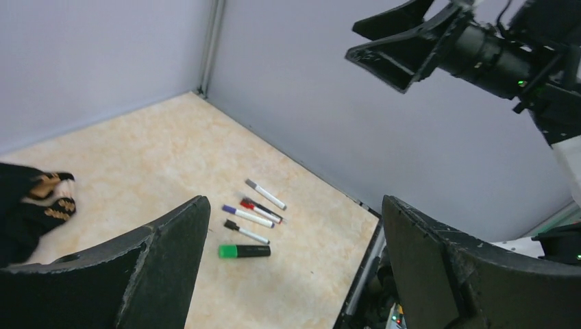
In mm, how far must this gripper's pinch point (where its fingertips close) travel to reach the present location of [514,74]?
331

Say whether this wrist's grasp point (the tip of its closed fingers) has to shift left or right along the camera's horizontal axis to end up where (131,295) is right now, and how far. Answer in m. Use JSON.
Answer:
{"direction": "left", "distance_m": 0.044}

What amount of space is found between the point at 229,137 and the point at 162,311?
0.782m

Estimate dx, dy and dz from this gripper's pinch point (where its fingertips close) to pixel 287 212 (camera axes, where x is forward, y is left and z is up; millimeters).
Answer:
(575, 19, -98)

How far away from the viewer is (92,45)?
618 mm

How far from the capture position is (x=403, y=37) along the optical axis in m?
0.305

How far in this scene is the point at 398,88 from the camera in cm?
33.1

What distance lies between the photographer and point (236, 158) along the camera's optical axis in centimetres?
80.0

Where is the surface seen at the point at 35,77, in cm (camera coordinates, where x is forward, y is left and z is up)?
(56.1, 49.8, 16.7)

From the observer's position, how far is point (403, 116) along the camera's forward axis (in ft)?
2.462

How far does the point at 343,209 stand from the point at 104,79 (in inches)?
26.49

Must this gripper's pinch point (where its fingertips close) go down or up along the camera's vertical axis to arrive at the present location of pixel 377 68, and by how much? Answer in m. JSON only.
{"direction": "up", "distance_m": 0.127}

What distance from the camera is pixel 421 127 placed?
0.741m

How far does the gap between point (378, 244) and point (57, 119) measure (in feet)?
2.644

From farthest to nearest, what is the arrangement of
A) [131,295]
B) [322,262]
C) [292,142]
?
[292,142]
[322,262]
[131,295]

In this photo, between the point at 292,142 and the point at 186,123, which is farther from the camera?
the point at 292,142

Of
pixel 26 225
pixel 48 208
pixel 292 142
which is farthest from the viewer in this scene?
pixel 292 142

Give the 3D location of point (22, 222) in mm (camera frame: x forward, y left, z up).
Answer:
(445, 414, -88)

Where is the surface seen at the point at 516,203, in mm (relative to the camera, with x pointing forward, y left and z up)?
(714, -539, -96)

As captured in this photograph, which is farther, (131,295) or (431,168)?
(431,168)

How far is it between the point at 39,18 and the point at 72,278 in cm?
67.3

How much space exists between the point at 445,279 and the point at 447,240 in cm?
1.1

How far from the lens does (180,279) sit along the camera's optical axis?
11.1 centimetres

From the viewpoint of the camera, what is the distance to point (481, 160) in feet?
2.321

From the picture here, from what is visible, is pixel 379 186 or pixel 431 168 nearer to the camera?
pixel 431 168

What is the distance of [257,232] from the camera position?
0.653 metres

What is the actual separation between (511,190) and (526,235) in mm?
133
